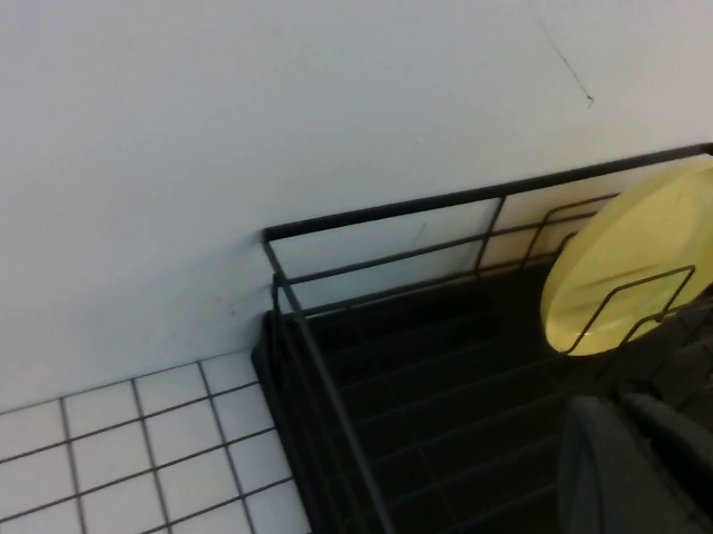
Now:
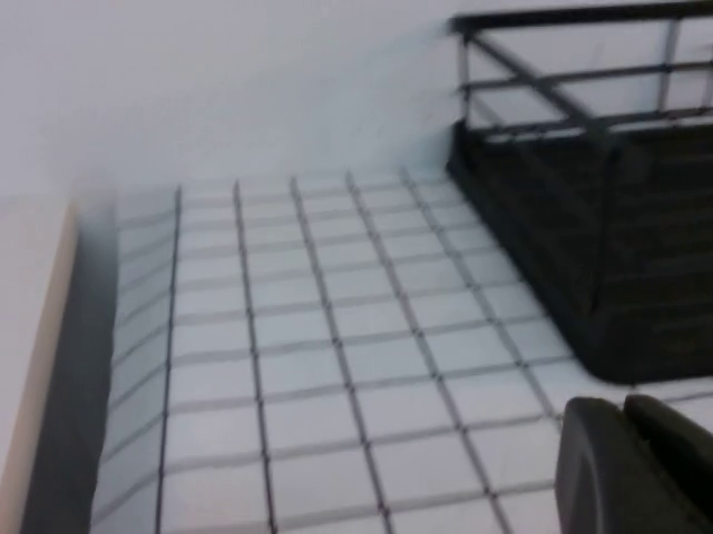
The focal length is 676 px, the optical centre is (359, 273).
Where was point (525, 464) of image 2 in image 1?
out of view
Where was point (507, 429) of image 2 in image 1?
out of view
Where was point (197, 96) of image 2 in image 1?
out of view
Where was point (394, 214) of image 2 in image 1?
[198, 421]
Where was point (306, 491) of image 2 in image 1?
out of view
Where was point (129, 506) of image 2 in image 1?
out of view
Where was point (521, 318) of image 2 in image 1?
out of view
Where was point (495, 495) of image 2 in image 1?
out of view
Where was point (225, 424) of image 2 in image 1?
out of view
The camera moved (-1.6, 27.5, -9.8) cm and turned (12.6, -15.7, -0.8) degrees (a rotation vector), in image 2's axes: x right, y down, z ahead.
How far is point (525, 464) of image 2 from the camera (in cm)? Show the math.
Same point in image 1: out of view, so can't triangulate
Depth: about 37.1 cm
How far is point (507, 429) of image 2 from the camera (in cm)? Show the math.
Same point in image 1: out of view, so can't triangulate
Depth: about 39.0 cm
